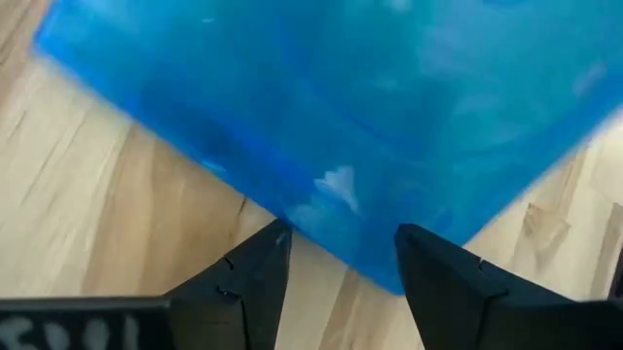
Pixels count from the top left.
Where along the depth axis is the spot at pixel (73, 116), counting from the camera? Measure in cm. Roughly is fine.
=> ~8 centimetres.
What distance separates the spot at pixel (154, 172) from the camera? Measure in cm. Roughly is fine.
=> ~9 centimetres.
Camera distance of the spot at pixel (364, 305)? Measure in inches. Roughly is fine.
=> ~5 inches.
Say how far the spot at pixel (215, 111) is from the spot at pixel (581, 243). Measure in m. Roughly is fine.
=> ~0.22 metres.
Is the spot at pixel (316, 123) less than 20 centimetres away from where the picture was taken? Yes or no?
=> Yes.
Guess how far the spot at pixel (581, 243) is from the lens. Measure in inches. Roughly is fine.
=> ~7 inches.
